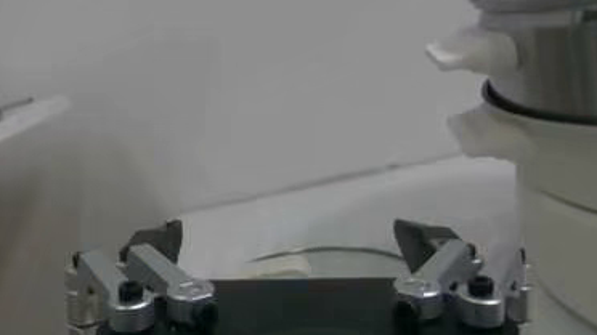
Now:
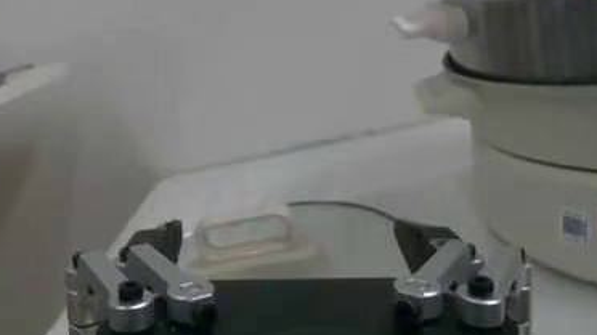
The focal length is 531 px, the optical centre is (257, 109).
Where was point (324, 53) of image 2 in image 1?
[343, 82]
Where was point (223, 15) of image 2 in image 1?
[235, 43]
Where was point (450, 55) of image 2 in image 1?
[491, 87]
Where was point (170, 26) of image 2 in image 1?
[179, 55]
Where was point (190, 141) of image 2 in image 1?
[200, 177]
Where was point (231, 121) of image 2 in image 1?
[244, 154]
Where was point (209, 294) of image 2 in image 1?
on the gripper
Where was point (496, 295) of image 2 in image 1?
on the gripper
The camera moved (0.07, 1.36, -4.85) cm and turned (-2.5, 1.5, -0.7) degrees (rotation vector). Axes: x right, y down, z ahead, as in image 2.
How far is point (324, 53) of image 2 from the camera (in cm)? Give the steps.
Same point in image 1: (343, 82)
Lens distortion: small
Without the rotation = (343, 82) rotated by (2.5, -1.5, 0.7) degrees = (329, 60)
Parallax in y = 60 - 53 = 7 px, too small to triangulate
Depth by eye ≈ 75.0 cm
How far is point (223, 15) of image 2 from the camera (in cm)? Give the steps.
Same point in image 1: (235, 43)
Lens distortion: small
Without the rotation = (235, 43) rotated by (2.5, -1.5, 0.7) degrees = (222, 19)
Parallax in y = 19 - 15 = 4 px, too small to triangulate
Depth by eye ≈ 75.3 cm
